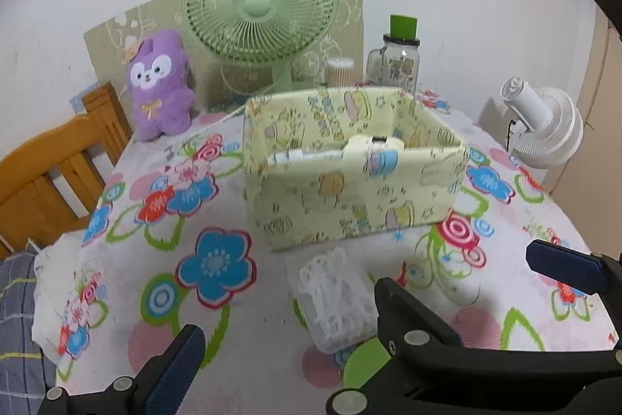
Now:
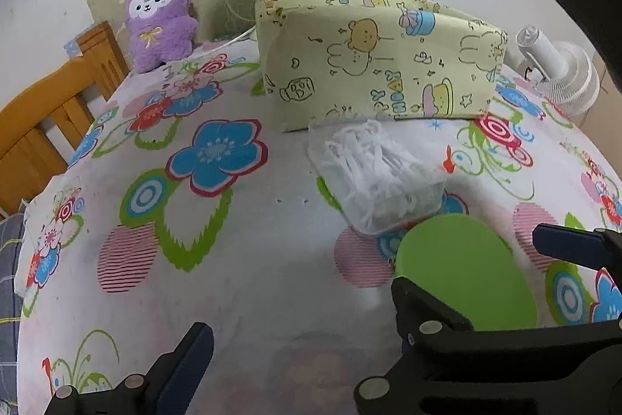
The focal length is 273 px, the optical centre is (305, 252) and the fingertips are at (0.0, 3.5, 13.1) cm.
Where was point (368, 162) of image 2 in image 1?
[330, 294]
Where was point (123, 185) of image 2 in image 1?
[140, 283]
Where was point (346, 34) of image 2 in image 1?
[317, 186]
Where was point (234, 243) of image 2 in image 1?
[234, 351]
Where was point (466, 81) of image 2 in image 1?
[427, 199]
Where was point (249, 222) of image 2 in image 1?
[243, 336]
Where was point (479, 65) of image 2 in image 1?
[440, 184]
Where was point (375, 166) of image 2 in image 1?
[334, 299]
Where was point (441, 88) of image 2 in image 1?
[402, 209]
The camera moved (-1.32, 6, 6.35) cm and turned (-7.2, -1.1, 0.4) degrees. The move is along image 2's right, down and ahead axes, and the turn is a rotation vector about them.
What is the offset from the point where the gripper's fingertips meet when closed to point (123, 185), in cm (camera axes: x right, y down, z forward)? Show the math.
Match in image 1: (140, 283)
Lens distortion: too large to triangulate
Depth ~ 19.4 cm
Right of the camera ~ -15.9 cm
Down from the camera ~ -5.8 cm
Offset = (right, down, depth) - fingertips = (-15.9, -5.8, 19.4) - (0.0, 3.5, 13.1) = (-15.9, -9.3, 6.3) cm
Between the fingers? no
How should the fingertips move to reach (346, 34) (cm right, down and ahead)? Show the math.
Match in image 1: (317, 186)
Lens distortion: too large to triangulate
Depth ~ 12.7 cm
Right of the camera ~ 2.5 cm
Down from the camera ~ -13.4 cm
Offset = (right, down, depth) - fingertips = (2.5, -13.4, 12.7) - (0.0, 3.5, 13.1) = (2.5, -16.9, -0.4) cm
Between the fingers? no
